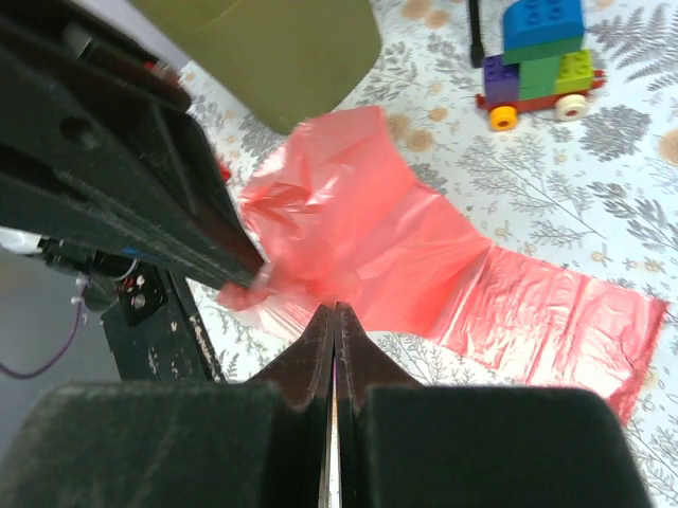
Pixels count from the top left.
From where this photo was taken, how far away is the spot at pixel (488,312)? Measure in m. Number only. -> 0.401
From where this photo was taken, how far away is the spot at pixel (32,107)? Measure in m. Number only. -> 0.102
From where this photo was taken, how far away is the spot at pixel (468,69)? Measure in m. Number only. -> 0.489
